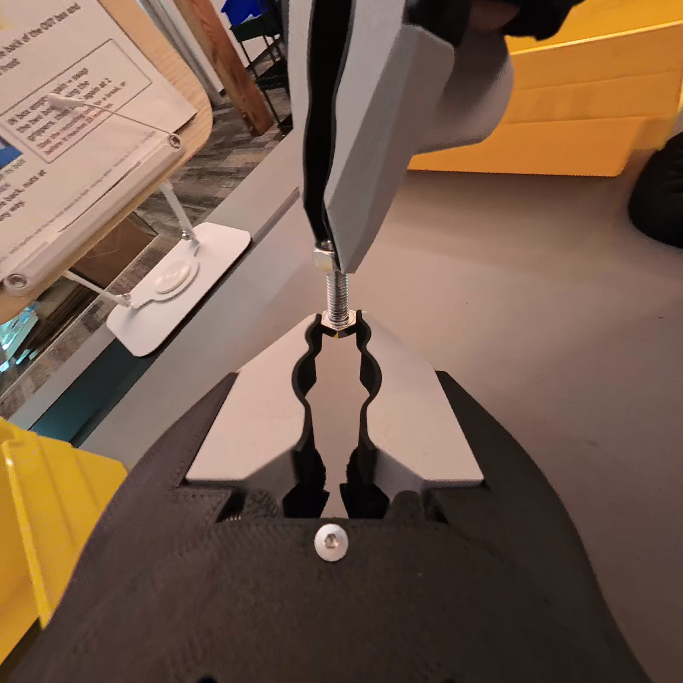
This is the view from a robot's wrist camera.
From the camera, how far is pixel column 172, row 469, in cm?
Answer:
6.6 centimetres.
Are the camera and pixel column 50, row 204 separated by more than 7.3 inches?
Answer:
Yes.
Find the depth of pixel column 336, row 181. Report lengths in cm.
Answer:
8.4 centimetres.
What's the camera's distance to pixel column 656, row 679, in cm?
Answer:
12.0 centimetres.
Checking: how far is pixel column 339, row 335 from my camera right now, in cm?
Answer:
13.3 centimetres.
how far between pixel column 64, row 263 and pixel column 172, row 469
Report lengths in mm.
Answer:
311 millimetres.
